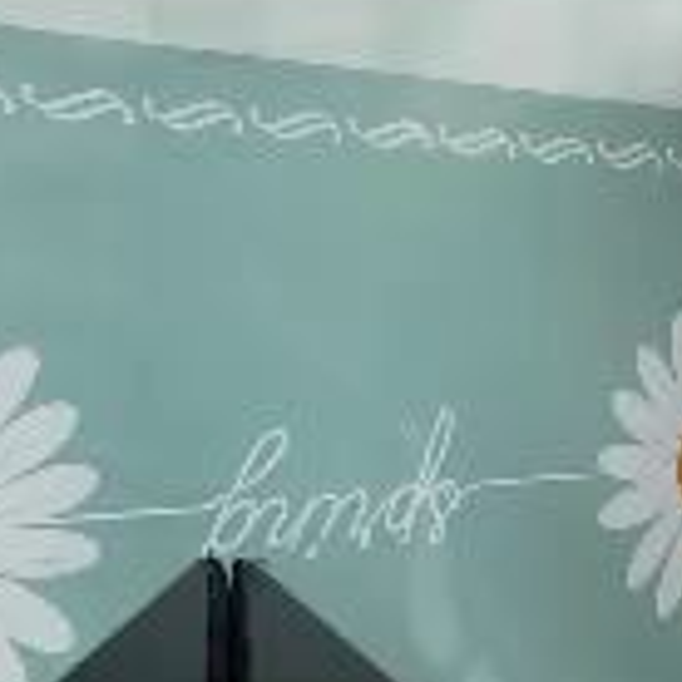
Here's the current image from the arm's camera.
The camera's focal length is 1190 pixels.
Prompt: Where along the depth axis is the spot at (679, 551), counting from the camera in cm? Just the number.
Response: 47

Prompt: how far away is the spot at (551, 210) from the camera in this shot
[cm] Just the number.
Response: 43

Prompt: By how much does the camera's distance to the spot at (644, 649) exceed its distance to the spot at (397, 42) in cm? Just the number.
Response: 7

Prompt: For this image, determine the depth of the spot at (467, 121). [cm] Just the number.
Response: 41

Prompt: Order the spot at (481, 313) and the spot at (42, 481) by distance to the camera: which is closest?
Response: spot at (42, 481)

Prompt: From the spot at (42, 481), how far is the spot at (644, 649) in cm? Just the number.
Response: 25

Prompt: need distance the spot at (481, 313) to the spot at (467, 121)
[cm] Just the number.
Response: 6

